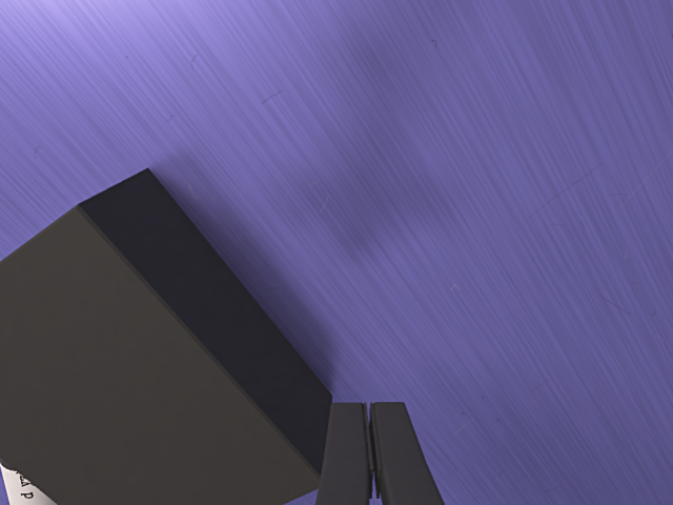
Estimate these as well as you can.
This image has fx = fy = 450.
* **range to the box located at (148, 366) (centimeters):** 13.5
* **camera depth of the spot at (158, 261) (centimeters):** 13.4
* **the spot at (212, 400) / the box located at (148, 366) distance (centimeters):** 2.2
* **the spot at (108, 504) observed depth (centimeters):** 15.8
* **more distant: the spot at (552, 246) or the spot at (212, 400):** spot at (552, 246)
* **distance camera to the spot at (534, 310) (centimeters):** 17.6
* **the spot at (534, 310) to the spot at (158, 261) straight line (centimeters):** 13.9
